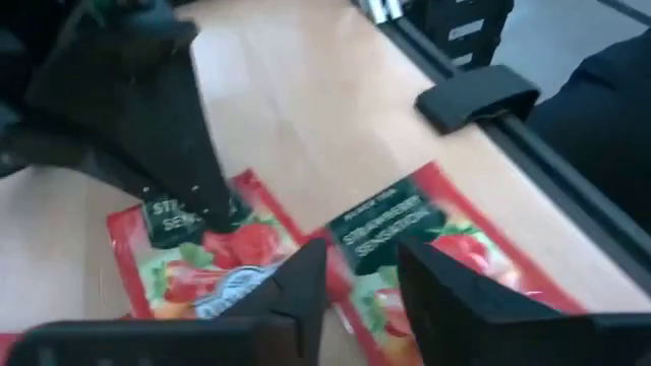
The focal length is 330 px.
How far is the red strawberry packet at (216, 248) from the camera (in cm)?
12.5
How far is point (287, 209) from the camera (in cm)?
14.3
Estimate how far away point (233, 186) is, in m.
0.15
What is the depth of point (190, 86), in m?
0.14
